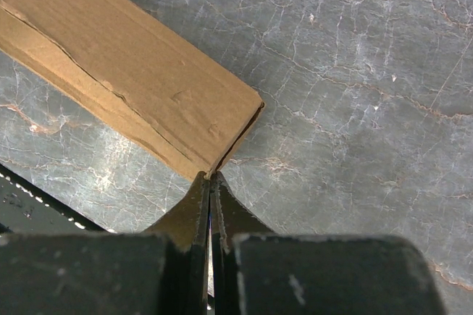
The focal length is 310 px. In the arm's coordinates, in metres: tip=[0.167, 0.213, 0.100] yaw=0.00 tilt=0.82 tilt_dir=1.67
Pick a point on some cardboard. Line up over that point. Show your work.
Cardboard: pixel (47, 12)
Going straight down, the gripper lands at: (225, 154)
Gap right in the picture ~ -0.083 m
Gap up in the picture ~ 0.081 m
Picture right, in the arm's axes = (cos(yaw), sin(yaw)) = (cos(0.00), sin(0.00)) = (1.000, 0.000)
Picture up, in the arm's axes = (-sin(yaw), cos(yaw)) = (0.000, 1.000)
Move = gap right * picture right + gap up * picture up = -0.083 * (1.000, 0.000) + 0.081 * (0.000, 1.000) = (-0.083, 0.081) m
Goal = tip + move = (0.167, 0.213) + (-0.083, 0.081) = (0.084, 0.294) m
Length of the move = sqrt((-0.083)**2 + 0.081**2) = 0.116 m
Lined up to begin with (within 0.02 m)? 0.116 >= 0.02, so no
